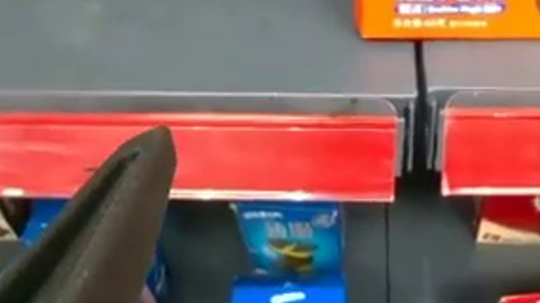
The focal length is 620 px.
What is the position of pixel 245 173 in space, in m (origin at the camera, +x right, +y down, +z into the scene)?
(-0.011, 0.011, 0.301)

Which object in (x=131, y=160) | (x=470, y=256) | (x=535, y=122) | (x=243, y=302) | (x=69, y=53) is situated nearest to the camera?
(x=131, y=160)

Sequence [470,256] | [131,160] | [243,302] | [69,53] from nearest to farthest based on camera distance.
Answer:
[131,160], [69,53], [243,302], [470,256]

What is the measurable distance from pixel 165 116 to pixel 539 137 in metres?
0.17

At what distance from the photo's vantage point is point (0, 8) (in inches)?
13.53

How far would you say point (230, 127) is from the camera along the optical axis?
293 millimetres

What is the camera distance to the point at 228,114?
0.970 ft

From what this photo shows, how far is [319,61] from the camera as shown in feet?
1.00

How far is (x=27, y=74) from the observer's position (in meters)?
0.31

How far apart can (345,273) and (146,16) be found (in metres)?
0.42

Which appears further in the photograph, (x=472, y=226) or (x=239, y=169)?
(x=472, y=226)

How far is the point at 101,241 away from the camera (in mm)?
95

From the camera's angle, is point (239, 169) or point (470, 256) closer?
point (239, 169)

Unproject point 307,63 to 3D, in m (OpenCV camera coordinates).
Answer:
(0.019, -0.043, 0.304)

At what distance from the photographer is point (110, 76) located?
30.7cm

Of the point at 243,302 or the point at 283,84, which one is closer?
the point at 283,84

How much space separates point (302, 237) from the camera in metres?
0.60

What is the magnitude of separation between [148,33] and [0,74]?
0.07 m

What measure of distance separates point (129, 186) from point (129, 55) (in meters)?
0.22

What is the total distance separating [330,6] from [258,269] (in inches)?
15.10

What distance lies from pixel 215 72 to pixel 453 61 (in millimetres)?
114

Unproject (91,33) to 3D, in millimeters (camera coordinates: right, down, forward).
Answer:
(-87, -59, 327)

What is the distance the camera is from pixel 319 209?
57.6 cm
